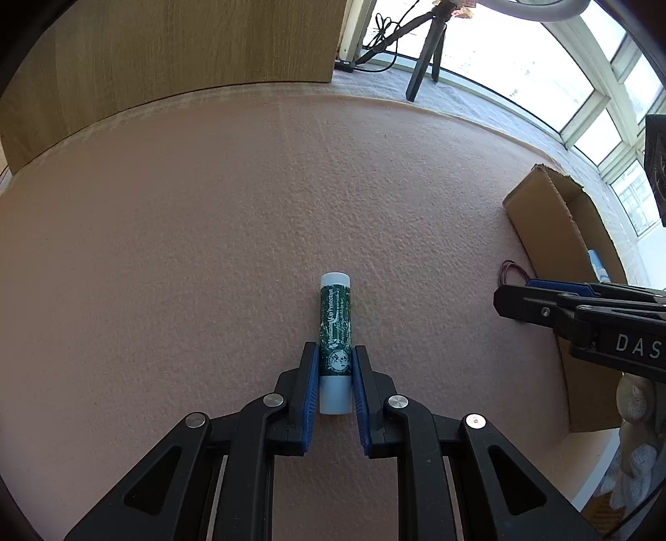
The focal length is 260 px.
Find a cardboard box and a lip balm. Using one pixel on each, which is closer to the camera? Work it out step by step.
Cardboard box: at (544, 224), depth ≈ 16.8 cm
Lip balm: at (334, 314), depth ≈ 12.3 cm
Depths: 12.3 < 16.8
Closer: lip balm
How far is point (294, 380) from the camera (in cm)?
9.5
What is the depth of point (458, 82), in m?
0.382
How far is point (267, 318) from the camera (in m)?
0.130
